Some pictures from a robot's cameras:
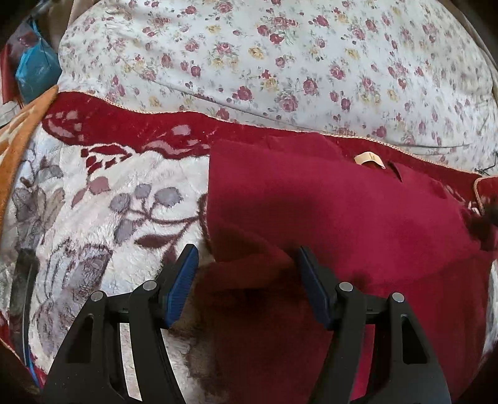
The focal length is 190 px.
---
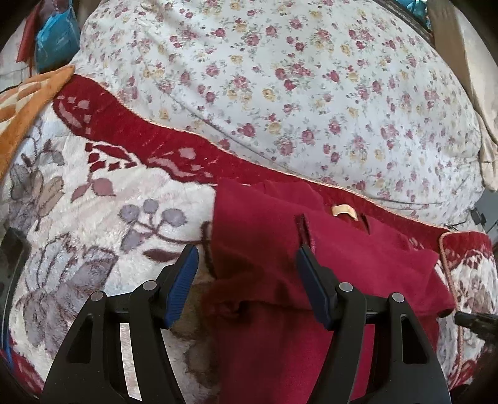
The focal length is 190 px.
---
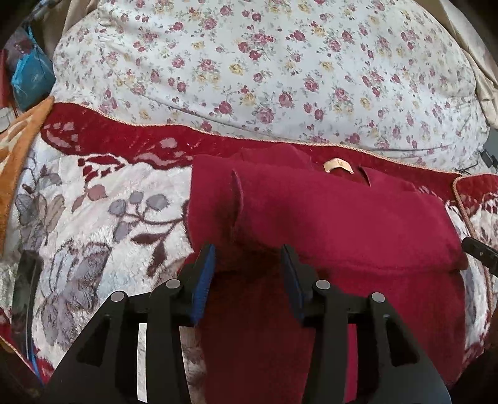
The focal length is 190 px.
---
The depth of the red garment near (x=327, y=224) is 14.6 centimeters.
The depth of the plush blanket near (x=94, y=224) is 17.3 centimeters.
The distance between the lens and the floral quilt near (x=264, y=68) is 28.2 centimeters.
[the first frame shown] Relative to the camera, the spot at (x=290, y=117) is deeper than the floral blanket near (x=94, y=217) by 13.9 centimeters.
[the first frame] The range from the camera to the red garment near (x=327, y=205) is 13.8 centimeters.
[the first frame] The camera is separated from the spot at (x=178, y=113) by 29.5 centimeters.
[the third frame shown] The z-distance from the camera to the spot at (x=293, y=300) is 8.1 centimeters.
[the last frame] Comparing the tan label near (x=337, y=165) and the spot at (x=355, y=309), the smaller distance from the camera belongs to the spot at (x=355, y=309).
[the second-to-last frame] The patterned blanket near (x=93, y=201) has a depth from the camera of 18.1 centimeters.
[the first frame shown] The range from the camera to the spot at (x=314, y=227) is 13.0 centimeters.
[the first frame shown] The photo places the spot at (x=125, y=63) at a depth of 25.4 centimeters.
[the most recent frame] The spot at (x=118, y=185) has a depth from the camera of 21.0 centimeters.
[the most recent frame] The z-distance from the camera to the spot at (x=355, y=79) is 27.6 centimeters.
